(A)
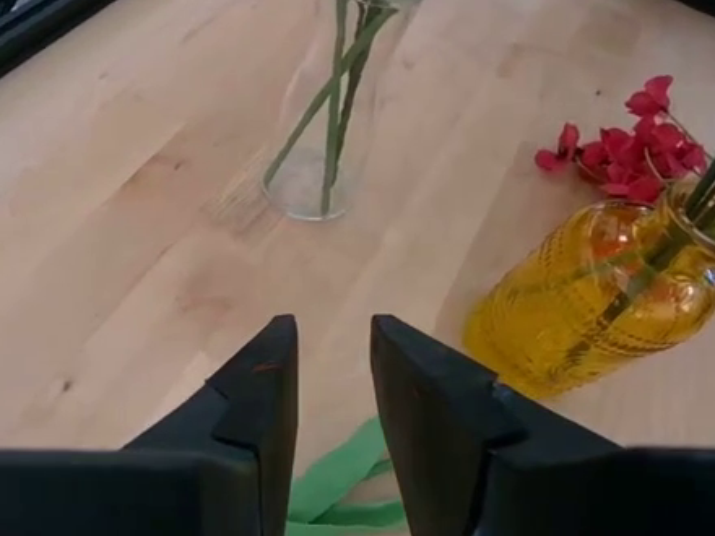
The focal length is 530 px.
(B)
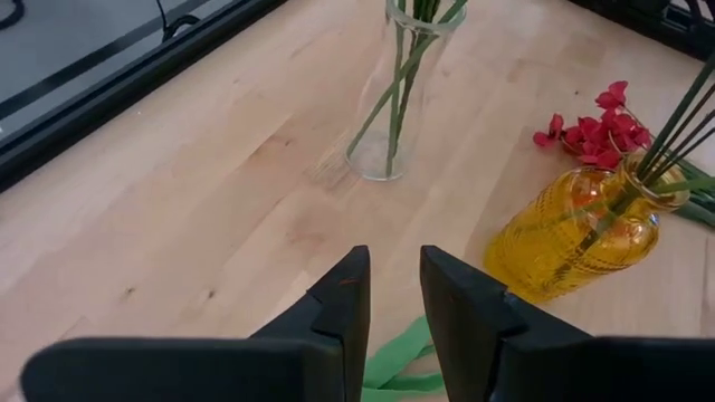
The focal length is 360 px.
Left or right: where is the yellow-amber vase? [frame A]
Right.

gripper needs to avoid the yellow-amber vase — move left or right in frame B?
Left.

